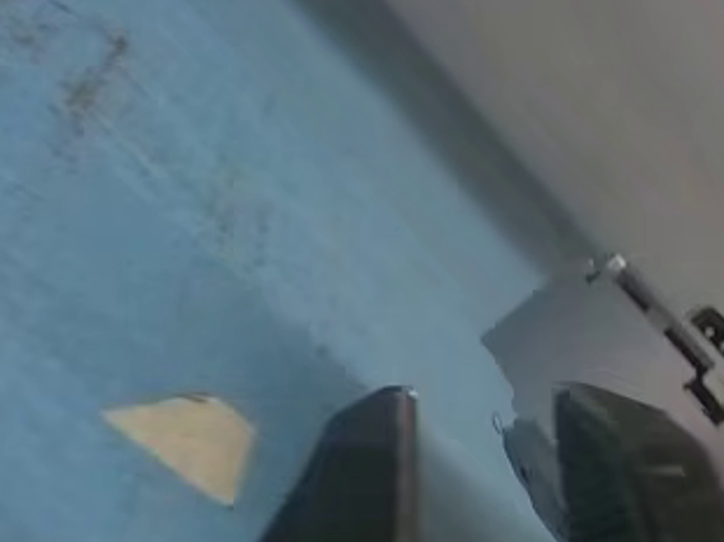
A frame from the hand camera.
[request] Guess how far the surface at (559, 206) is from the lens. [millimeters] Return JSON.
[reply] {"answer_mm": 623}
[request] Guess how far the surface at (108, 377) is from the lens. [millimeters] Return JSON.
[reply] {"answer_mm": 156}
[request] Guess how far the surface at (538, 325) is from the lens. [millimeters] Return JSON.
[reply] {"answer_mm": 178}
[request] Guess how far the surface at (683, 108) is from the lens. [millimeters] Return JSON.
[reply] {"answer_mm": 599}
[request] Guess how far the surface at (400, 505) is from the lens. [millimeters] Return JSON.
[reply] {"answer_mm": 76}
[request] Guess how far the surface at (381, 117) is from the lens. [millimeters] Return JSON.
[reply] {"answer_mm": 394}
